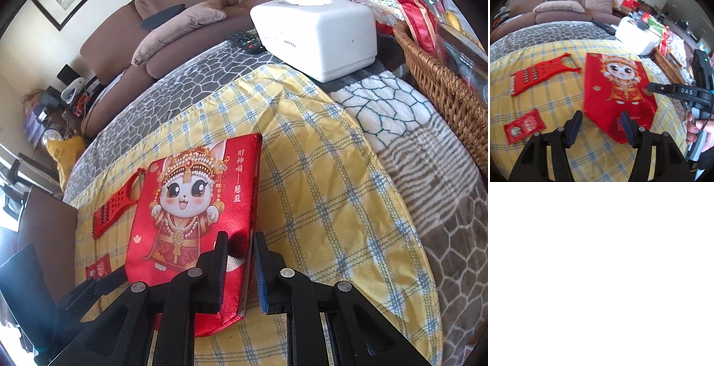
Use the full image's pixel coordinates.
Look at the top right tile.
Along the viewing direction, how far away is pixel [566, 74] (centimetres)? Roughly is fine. Roughly 15 centimetres
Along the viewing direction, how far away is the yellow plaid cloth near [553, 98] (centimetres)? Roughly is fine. Roughly 12 centimetres
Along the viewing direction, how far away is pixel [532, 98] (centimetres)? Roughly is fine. Roughly 11 centimetres
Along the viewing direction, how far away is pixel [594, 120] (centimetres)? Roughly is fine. Roughly 11 centimetres
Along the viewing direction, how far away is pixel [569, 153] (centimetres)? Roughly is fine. Roughly 9 centimetres
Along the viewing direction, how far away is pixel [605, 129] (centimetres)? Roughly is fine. Roughly 11 centimetres
